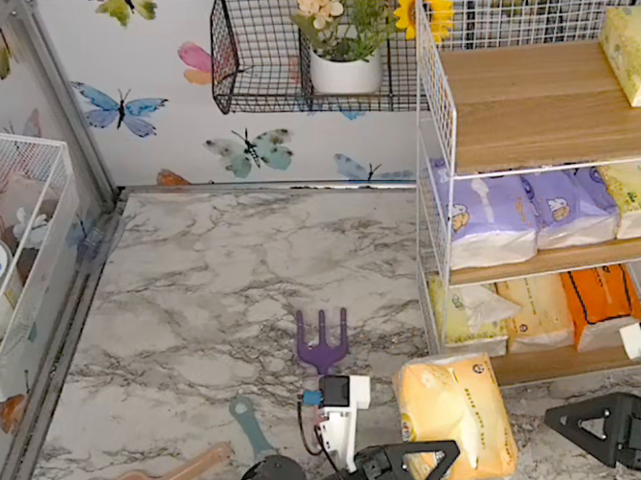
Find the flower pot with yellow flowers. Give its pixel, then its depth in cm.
(341, 12), 86.7 cm
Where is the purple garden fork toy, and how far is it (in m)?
(323, 355), 1.029 m
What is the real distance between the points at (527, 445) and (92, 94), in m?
0.833
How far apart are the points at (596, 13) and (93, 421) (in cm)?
81.8
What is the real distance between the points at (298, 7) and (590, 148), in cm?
39.5
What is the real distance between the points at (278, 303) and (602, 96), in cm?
57.5
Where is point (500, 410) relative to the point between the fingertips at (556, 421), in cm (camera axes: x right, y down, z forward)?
-5.6, -1.2, -0.7
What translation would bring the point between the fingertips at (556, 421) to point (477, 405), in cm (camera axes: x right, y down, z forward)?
-8.0, -1.8, -1.6
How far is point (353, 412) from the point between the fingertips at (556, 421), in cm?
20.5
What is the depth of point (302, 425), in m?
0.676
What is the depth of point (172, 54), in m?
1.060
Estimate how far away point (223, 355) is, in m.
1.029
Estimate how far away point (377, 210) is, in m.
1.208
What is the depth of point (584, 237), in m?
0.811
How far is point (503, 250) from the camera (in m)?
0.783
